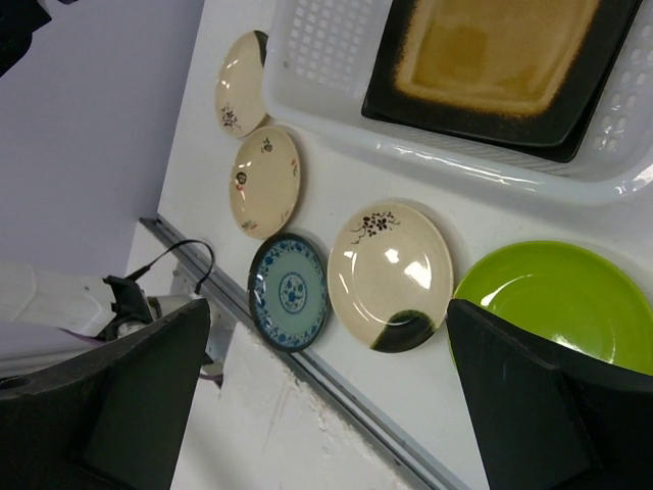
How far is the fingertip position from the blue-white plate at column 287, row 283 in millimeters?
Roughly 373 millimetres
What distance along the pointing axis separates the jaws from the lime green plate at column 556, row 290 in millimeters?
Roughly 98 millimetres
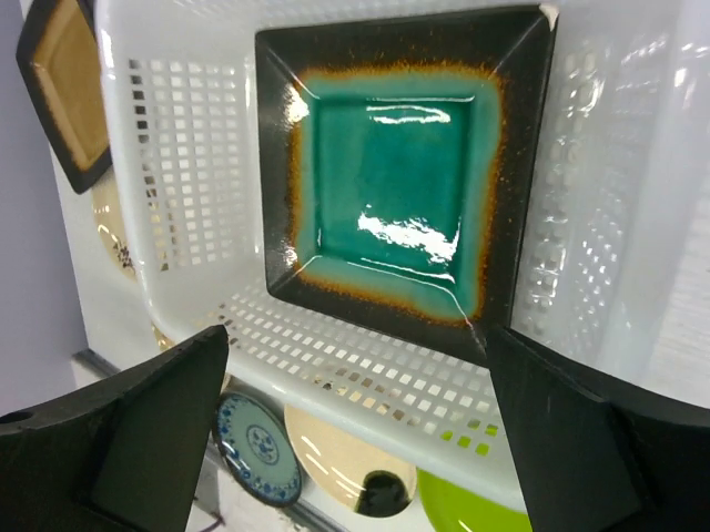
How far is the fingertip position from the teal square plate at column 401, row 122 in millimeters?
Roughly 172 millimetres
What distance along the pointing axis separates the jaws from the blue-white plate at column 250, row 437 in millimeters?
Roughly 115 millimetres
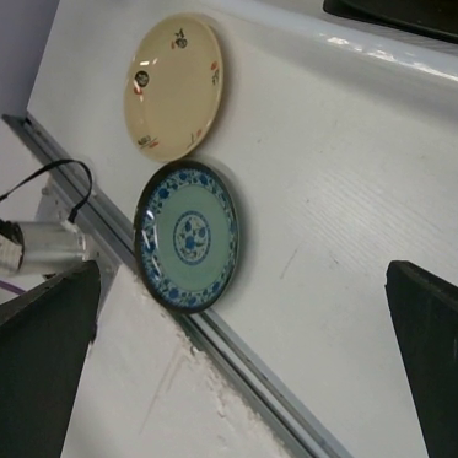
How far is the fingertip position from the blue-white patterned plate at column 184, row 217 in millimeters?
Roughly 341 millimetres
